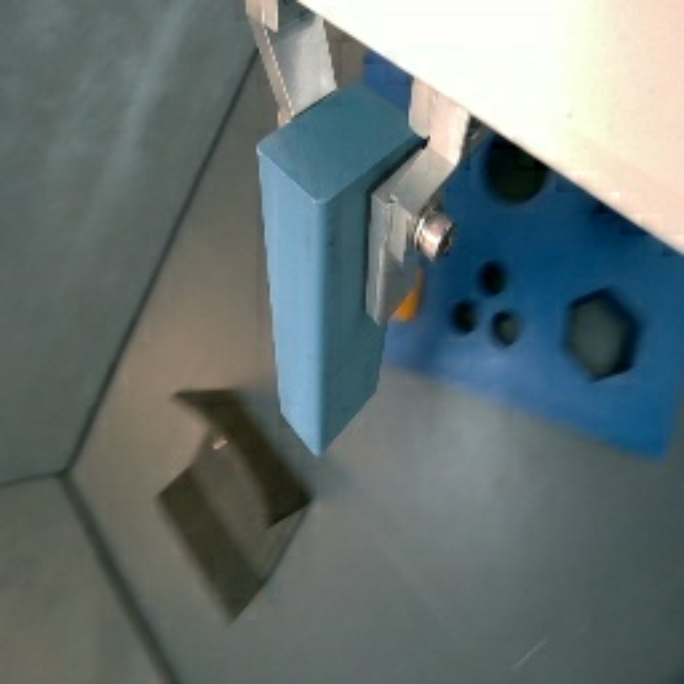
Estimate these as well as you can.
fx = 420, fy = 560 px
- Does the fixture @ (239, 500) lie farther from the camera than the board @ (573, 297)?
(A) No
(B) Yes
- B
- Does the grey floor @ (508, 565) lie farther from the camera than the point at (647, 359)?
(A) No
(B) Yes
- B
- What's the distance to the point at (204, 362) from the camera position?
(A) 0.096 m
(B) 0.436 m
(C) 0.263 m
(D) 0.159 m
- B
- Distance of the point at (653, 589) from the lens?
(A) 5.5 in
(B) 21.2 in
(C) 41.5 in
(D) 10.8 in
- D
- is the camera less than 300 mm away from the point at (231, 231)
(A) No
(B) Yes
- A
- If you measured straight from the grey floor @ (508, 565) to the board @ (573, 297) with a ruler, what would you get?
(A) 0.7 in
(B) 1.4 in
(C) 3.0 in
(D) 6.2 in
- D
